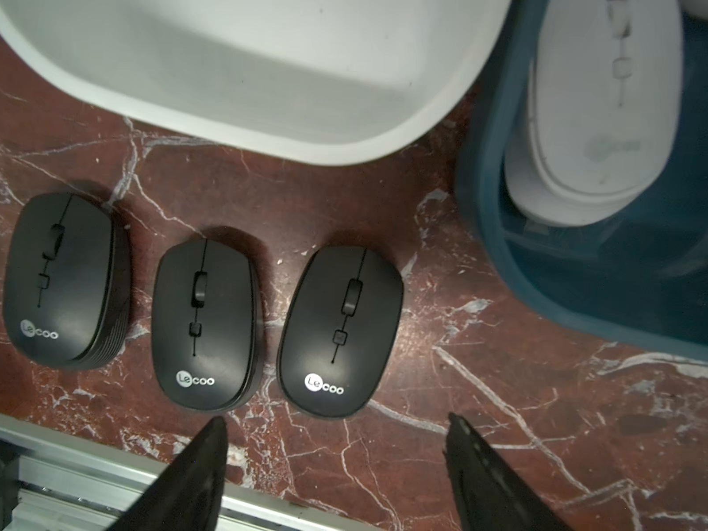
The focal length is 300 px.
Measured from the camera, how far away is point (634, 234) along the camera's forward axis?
16.3 centimetres

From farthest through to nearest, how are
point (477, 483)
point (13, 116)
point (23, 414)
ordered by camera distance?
point (23, 414)
point (13, 116)
point (477, 483)

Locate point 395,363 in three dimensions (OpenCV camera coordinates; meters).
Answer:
(0.025, 0.056, 0.186)

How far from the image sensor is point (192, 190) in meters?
0.16

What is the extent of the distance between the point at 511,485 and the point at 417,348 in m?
0.12

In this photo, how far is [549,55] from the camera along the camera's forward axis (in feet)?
0.39

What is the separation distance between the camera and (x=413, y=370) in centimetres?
18.7

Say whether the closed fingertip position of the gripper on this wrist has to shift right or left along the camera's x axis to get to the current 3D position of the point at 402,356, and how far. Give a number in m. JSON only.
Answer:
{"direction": "right", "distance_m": 0.034}

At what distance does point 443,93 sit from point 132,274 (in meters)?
0.19

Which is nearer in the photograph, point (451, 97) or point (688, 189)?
point (451, 97)

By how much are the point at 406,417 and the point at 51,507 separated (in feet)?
0.91

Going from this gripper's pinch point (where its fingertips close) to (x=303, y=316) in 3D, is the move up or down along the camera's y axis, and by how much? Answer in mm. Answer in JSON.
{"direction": "up", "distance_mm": 25}

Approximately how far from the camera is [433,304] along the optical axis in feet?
0.58

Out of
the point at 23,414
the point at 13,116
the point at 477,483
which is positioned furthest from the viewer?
the point at 23,414

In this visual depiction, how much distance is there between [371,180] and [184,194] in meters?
0.10

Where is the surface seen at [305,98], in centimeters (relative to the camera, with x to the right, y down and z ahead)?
(-2.5, -7.8, 14.8)

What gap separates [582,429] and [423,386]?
4.05 inches

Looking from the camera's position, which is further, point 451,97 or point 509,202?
point 509,202

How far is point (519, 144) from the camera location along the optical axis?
13.4 centimetres

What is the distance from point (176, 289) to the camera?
0.15 metres

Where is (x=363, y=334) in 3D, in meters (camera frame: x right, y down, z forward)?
(0.004, 0.033, 0.153)

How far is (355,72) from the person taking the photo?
5.73 inches

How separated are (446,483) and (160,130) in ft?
0.89

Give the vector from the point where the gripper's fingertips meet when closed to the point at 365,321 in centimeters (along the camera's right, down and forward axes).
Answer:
(1.1, -2.3, 5.8)

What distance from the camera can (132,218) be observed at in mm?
164

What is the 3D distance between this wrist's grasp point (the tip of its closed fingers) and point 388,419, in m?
0.11

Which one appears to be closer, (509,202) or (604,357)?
(509,202)
